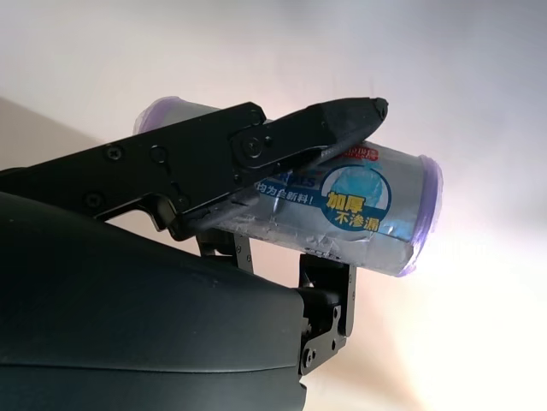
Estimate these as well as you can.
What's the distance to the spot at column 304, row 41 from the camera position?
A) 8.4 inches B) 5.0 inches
A)
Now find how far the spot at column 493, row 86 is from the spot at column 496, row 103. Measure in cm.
0.9 centimeters.
